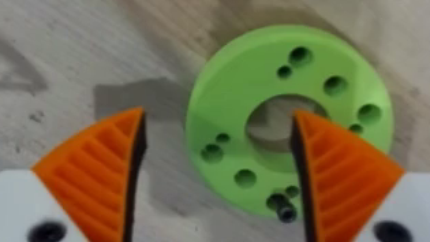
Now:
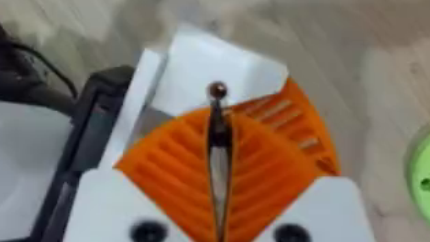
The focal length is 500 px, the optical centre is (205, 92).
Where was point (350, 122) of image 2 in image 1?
[75, 95]
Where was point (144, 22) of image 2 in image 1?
out of view
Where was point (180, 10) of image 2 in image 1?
out of view
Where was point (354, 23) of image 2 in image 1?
out of view
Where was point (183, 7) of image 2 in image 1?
out of view
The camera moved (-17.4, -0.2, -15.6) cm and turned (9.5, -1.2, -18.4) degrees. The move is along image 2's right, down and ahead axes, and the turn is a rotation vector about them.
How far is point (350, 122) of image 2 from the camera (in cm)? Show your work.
Same point in image 1: (75, 95)
Lens distortion: small
Corrected for the turn = (75, 95) rotated by (-9.5, 1.2, 18.4) degrees = (77, 137)
Parallax in x = 77 - 350 = -273 px
Pixels from centre = 77 - 205 = -128 px
Depth = (focal length * move right - pixels from centre * move ahead) / parallax = (500 * (-17.4) - (-128) * (-15.6)) / (-273) = (-8700 - 1996.8) / (-273) = -10696.8 / (-273) = 39.2 cm
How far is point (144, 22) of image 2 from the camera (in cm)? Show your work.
Same point in image 1: out of view, so can't triangulate
Estimated depth: about 40.9 cm
